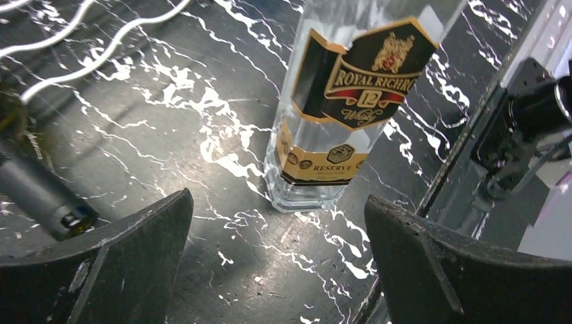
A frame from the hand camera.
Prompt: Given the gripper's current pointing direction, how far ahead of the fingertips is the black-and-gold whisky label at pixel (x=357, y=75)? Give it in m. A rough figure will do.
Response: 0.05

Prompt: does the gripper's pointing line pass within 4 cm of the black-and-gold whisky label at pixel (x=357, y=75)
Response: no

